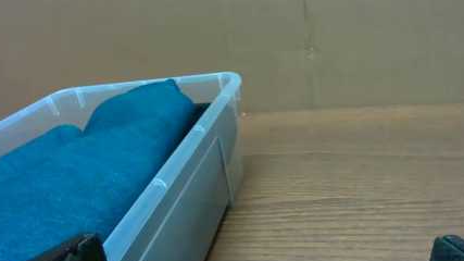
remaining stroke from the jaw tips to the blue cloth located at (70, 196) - 135 millimeters
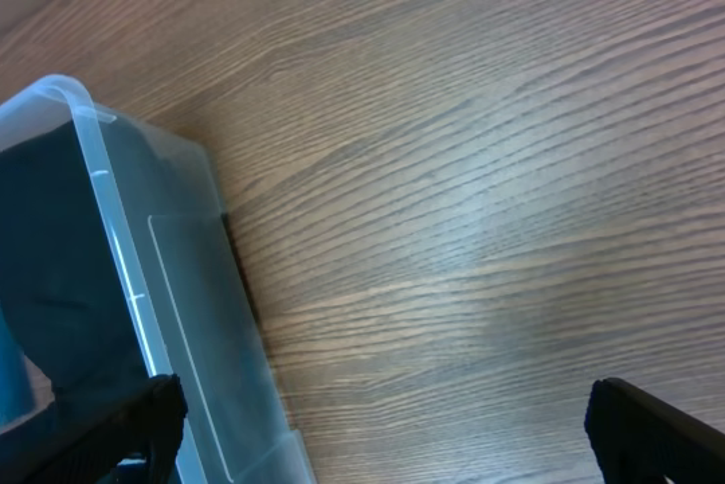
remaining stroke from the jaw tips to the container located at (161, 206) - 225 millimeters
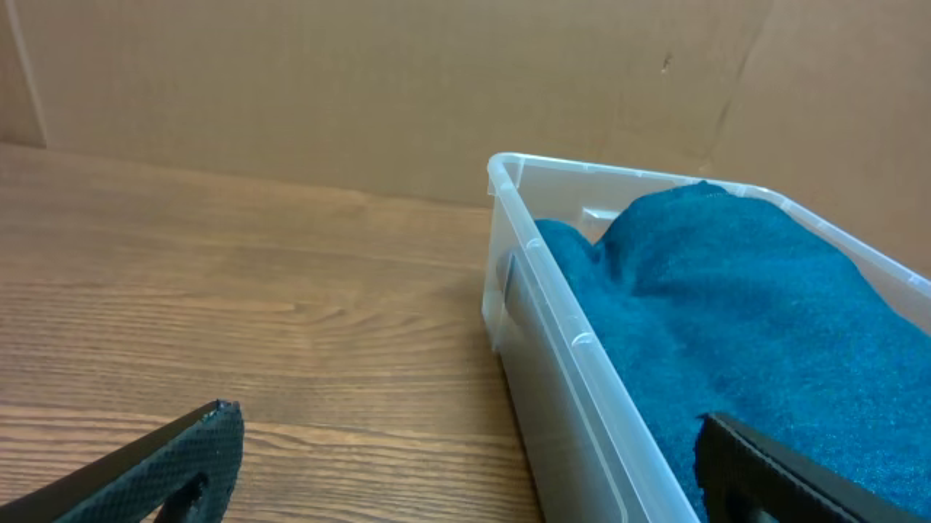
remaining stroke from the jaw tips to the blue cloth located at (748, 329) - 135 millimeters
